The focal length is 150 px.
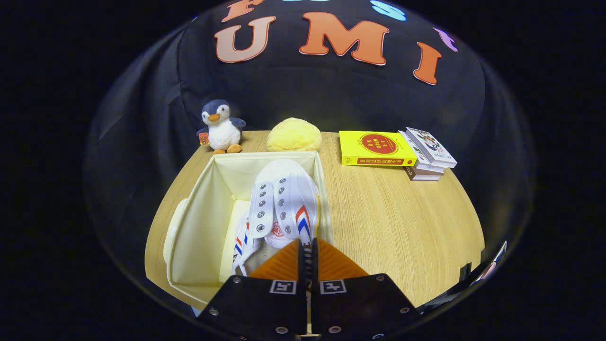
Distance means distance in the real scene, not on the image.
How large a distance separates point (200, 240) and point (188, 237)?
0.03m

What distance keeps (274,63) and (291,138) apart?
0.44m

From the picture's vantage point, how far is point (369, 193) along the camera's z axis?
398mm

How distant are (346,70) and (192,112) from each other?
850 millimetres

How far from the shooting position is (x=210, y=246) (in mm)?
216

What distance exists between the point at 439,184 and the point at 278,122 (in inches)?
30.24

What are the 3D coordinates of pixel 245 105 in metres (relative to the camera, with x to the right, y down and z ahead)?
(-0.309, -0.397, 0.641)

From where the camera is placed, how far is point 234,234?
0.931ft

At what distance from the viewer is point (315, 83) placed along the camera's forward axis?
0.53 meters

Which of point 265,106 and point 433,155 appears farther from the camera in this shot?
point 265,106

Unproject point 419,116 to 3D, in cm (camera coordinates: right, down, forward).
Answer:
(55.5, -34.5, 56.8)

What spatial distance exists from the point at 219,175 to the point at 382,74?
0.71 metres

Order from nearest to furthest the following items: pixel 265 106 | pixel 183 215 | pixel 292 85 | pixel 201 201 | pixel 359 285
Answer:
pixel 359 285 < pixel 183 215 < pixel 201 201 < pixel 292 85 < pixel 265 106

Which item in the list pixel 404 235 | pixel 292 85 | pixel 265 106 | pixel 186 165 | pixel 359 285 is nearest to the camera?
pixel 359 285

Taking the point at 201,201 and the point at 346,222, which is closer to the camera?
the point at 201,201

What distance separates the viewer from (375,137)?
0.51 meters

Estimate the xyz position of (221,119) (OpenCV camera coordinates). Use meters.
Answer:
(-0.283, -0.215, 0.421)

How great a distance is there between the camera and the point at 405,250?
0.26 metres

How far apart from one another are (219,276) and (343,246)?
10.54 inches

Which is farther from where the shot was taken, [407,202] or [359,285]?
[407,202]

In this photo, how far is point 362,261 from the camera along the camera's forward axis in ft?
0.84

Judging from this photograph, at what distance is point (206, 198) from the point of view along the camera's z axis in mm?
232

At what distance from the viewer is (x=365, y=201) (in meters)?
0.38
